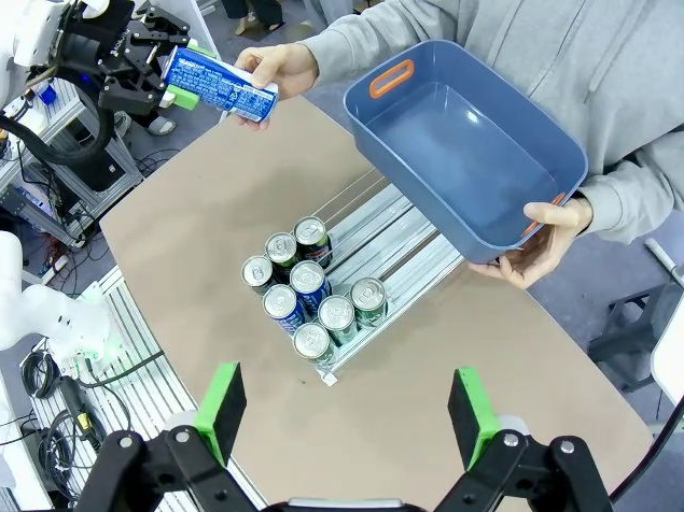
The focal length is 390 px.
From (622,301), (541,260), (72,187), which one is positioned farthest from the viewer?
(72,187)

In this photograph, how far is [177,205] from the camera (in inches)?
32.44

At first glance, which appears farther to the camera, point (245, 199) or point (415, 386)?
point (245, 199)

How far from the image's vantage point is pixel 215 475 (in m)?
0.078

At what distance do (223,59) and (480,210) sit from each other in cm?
239.7

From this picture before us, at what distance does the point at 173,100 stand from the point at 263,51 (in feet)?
0.437

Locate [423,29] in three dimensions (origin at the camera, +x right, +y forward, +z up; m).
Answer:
(0.126, 0.518, 0.349)

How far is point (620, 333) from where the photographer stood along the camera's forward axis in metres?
1.226

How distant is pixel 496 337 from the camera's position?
63.8 cm

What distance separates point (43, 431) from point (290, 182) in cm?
94.8

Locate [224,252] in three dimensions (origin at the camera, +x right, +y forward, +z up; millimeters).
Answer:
(-238, 763, 8)

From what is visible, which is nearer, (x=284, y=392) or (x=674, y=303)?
(x=284, y=392)

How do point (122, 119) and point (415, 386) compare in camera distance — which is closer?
point (415, 386)

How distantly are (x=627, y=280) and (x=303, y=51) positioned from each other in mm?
1816

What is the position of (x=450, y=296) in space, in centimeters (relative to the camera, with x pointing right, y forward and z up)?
(19.5, 67.5, -7.2)

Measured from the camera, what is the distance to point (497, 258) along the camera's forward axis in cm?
43.7

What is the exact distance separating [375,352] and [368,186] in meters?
0.334

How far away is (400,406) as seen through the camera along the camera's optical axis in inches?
24.12

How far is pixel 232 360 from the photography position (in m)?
0.674

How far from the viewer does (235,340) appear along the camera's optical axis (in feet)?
2.258

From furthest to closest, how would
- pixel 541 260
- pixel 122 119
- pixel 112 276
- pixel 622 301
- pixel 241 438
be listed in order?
pixel 122 119
pixel 622 301
pixel 112 276
pixel 241 438
pixel 541 260

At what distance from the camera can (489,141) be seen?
51.3 cm

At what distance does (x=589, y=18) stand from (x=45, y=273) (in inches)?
98.36
